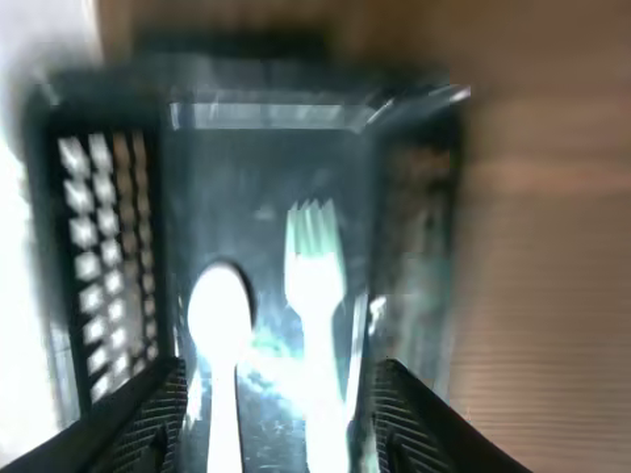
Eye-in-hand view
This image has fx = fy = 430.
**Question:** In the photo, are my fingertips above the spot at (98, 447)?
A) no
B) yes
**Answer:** B)

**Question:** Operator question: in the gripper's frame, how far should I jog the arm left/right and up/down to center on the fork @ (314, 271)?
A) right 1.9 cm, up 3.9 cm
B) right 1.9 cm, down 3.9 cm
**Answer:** B)

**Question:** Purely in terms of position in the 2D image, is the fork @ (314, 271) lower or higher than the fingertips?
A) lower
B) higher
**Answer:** B)

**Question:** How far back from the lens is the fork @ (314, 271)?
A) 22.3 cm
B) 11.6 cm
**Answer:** A)

